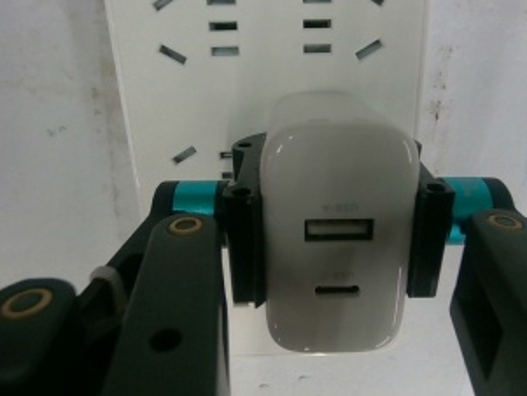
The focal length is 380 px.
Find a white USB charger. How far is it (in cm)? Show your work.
Pixel: (335, 246)
Opposite edges: (265, 222), (412, 222)
Apparent size = 412 - 265 = 147 px
True size: about 3.3 cm
Depth = focal length * true size / apparent size = 380 * 3.3 / 147 = 8.5 cm
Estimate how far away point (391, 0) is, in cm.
10.0
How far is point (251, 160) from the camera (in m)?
0.094
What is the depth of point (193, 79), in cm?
10.5
